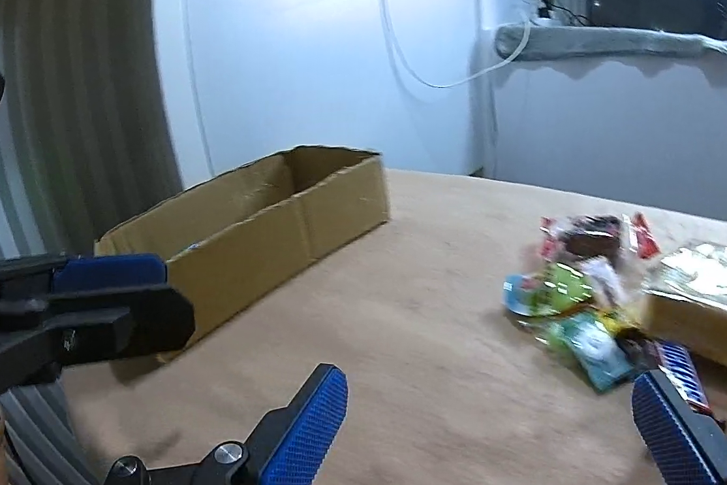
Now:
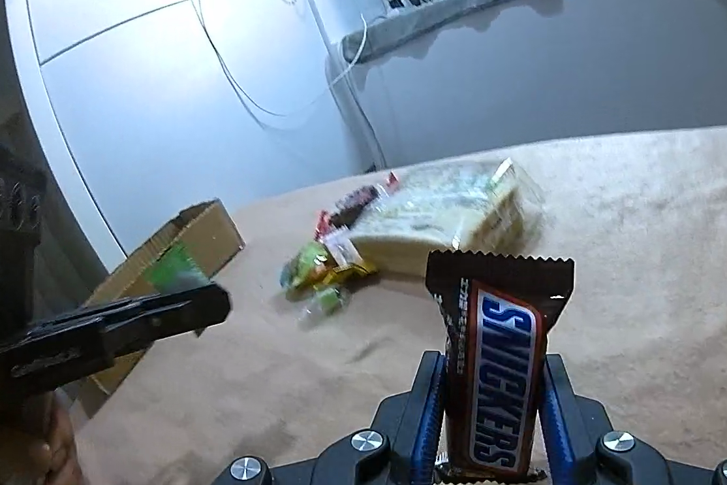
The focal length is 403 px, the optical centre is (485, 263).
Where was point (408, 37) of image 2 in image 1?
[572, 54]
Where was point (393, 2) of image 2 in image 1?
[542, 10]
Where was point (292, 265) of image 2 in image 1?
[533, 286]
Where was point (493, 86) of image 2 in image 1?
[639, 135]
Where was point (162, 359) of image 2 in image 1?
[277, 345]
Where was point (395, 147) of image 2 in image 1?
[511, 159]
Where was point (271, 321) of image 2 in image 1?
[502, 354]
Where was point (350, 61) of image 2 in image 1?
[505, 55]
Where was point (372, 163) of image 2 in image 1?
[481, 167]
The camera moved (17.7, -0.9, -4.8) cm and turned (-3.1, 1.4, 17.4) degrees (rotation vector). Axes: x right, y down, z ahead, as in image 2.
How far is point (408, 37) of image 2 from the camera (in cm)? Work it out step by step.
Same point in image 1: (572, 54)
Lens distortion: too large to triangulate
Depth by eye ≈ 73.4 cm
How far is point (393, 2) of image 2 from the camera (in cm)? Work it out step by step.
Same point in image 1: (542, 10)
Lens distortion: too large to triangulate
Depth by eye ≈ 97.8 cm
